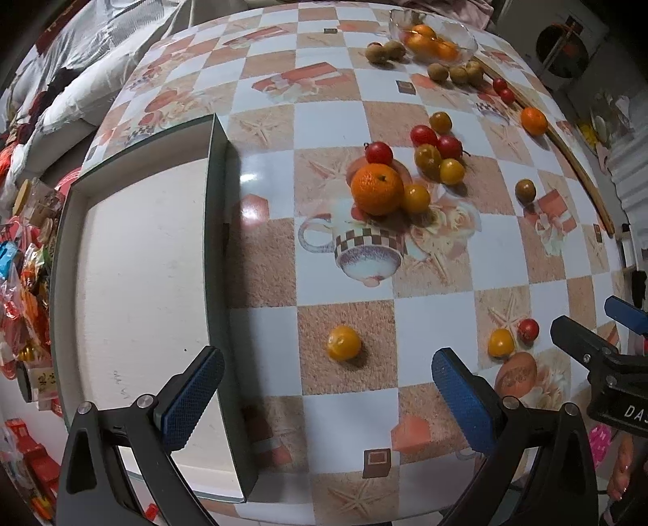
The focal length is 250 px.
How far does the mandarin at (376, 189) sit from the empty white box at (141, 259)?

19.4 cm.

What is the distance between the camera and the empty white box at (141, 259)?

17.0 cm.

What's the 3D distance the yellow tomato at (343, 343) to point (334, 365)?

2.5 cm.

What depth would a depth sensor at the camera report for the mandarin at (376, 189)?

15.1 cm.

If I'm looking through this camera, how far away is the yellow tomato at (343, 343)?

14.5 cm.

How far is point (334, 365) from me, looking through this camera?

16.0 cm.

